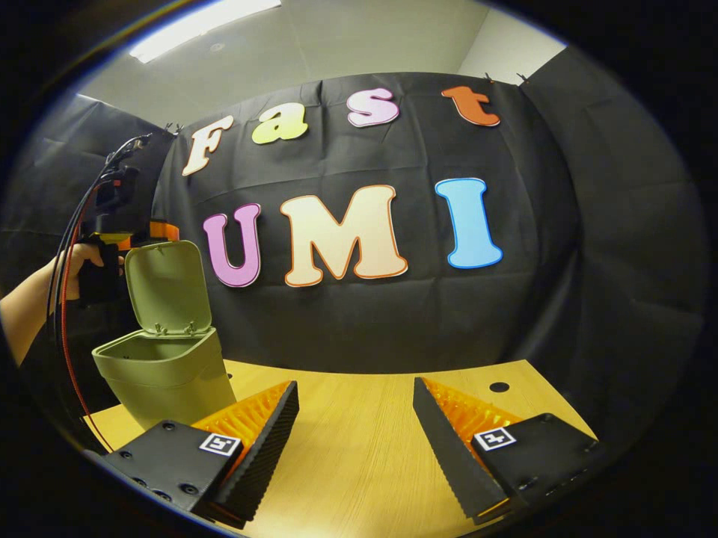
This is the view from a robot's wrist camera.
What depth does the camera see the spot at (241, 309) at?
74.8 cm.
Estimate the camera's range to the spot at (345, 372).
68.4 cm.
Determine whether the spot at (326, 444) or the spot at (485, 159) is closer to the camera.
The spot at (326, 444).
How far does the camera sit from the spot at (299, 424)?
41.4 cm.
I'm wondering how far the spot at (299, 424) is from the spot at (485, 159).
98.8 cm.
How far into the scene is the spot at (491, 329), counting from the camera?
60.4 cm.
